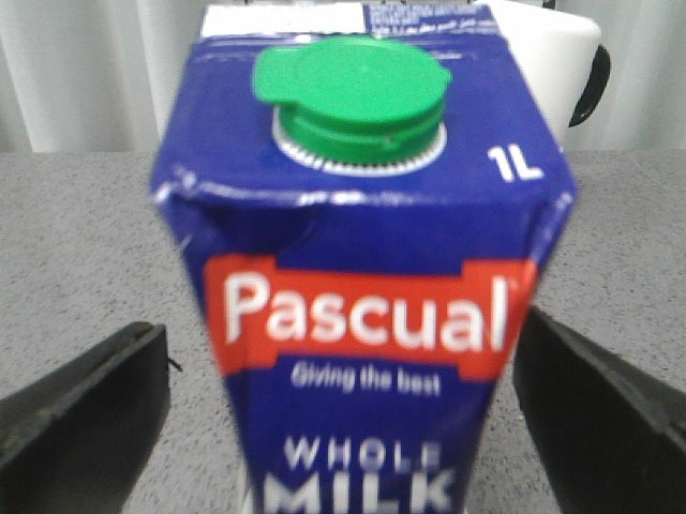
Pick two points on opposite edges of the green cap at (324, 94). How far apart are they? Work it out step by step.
Actual span: about 3.1 cm
Edges: (254, 85), (443, 111)
Span in pixels = sqrt((443 - 254)^2 + (111 - 85)^2) = 191 px
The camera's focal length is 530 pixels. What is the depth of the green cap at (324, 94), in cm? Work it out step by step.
Distance from the camera = focal length * actual span / span in pixels = 530 * 3.1 / 191 = 8.6 cm
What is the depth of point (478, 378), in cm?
8.6
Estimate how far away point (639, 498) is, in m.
0.076
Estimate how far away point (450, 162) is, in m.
0.082
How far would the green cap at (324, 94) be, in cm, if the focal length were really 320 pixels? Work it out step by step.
Distance from the camera = focal length * actual span / span in pixels = 320 * 3.1 / 191 = 5.2 cm
